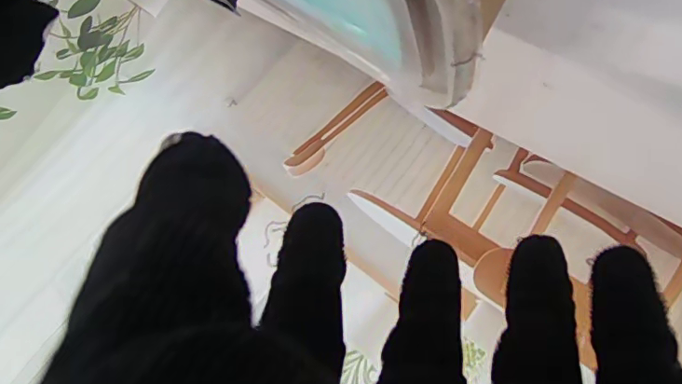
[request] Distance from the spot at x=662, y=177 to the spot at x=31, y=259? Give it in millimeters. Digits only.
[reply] 693
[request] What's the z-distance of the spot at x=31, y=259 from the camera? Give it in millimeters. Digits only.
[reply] 670
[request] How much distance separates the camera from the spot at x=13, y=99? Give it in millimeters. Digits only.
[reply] 799
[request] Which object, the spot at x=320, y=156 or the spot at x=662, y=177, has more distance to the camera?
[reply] spot at x=320, y=156
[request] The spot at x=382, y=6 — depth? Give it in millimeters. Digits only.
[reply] 151
